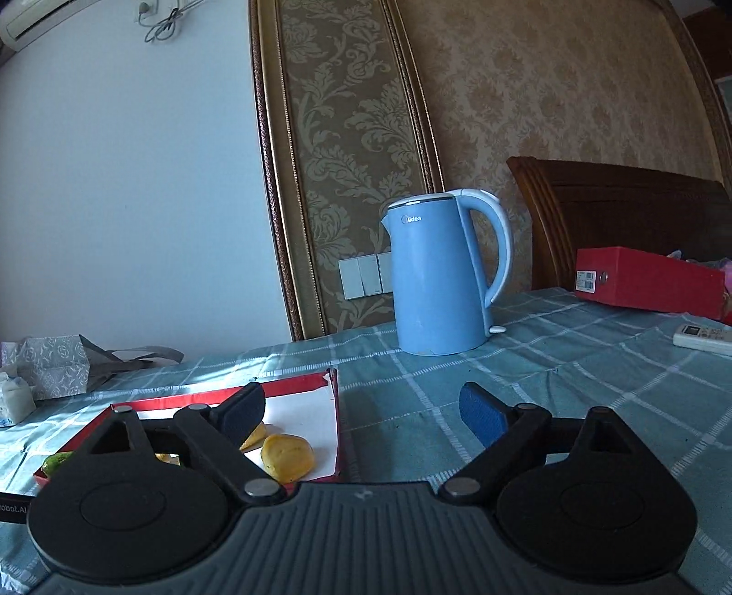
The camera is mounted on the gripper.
**When you look at this photo, can you tell me which of the two, the blue kettle at (437, 279) or the spot at pixel (266, 180), is positioned farther away from the camera that took it?**
spot at pixel (266, 180)

**What depth does the camera see the spot at pixel (283, 40) at? (in inches) No need to be exact. Number only.**
26

**How far does the spot at pixel (266, 180) sit from the blue kettle at (437, 279)? (in inches) No need to be exact. Number only.**
18

**Does the camera see the spot at pixel (444, 347) at a greater distance than the spot at pixel (303, 63)?**
no

